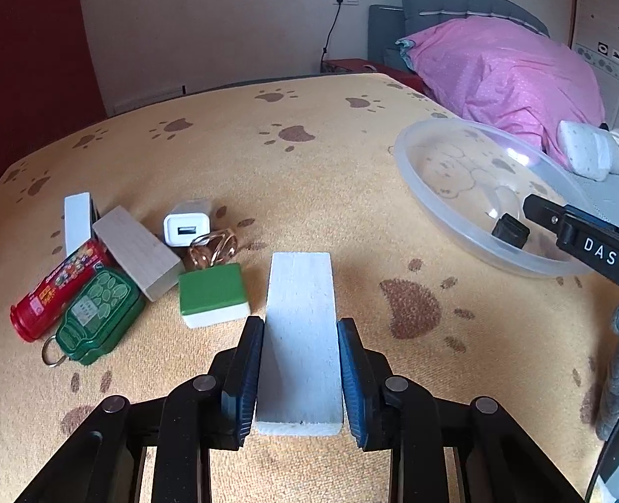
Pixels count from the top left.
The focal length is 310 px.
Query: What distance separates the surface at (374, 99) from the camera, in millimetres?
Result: It's roughly 416 mm from the lens.
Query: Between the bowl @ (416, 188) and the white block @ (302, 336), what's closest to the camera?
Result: The white block is nearer the lens.
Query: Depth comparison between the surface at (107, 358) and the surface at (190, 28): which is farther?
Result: The surface at (190, 28) is deeper.
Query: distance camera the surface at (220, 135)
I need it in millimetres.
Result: Looks like 325 mm.
